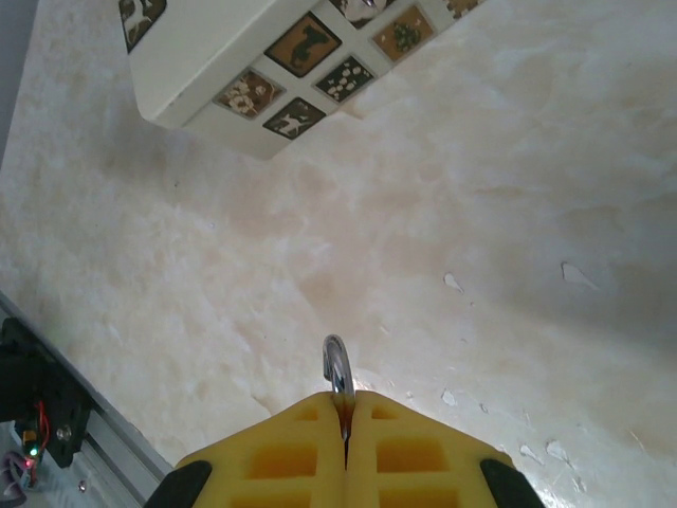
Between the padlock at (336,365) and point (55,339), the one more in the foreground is the padlock at (336,365).
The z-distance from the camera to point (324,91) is 8.9 inches.
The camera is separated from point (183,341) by 12.0 inches.
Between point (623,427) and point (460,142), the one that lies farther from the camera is point (460,142).
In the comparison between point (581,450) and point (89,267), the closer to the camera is point (581,450).
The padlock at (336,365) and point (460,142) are 5.9 inches apart.
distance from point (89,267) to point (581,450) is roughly 16.1 inches
